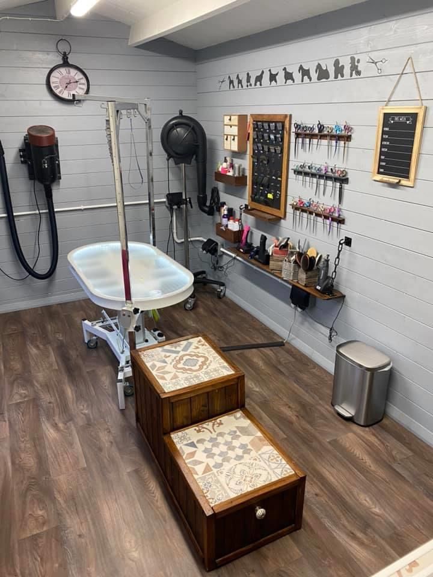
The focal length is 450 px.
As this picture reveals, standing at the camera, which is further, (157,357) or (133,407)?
(133,407)

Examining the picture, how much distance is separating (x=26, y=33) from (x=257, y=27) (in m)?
2.06

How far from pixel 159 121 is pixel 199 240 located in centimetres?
136

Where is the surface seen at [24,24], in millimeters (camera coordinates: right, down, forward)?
(-1672, -2307, 3934)

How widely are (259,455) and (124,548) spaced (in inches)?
29.4

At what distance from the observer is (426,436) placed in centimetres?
271

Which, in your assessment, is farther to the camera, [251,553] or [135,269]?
[135,269]

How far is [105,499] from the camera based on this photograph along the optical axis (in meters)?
2.33

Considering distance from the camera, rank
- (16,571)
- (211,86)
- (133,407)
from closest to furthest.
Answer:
1. (16,571)
2. (133,407)
3. (211,86)

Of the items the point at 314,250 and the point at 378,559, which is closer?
the point at 378,559

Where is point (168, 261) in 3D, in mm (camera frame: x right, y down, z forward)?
(-386, -221, 3635)

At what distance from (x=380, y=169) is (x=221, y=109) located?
2226mm

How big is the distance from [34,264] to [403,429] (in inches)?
144

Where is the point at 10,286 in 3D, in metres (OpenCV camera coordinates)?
(-2.08, -0.02, 4.54)

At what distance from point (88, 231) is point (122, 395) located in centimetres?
228

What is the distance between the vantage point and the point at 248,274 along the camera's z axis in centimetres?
446

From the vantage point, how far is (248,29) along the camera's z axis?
360 centimetres

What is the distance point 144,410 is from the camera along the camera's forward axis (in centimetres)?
262

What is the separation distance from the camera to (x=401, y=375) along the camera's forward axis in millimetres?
2818

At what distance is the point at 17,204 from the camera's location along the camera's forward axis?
4.34 meters

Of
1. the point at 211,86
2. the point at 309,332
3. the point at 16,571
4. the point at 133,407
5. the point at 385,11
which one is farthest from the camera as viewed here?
the point at 211,86

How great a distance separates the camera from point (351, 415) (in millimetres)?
2877

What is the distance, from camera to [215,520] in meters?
1.85
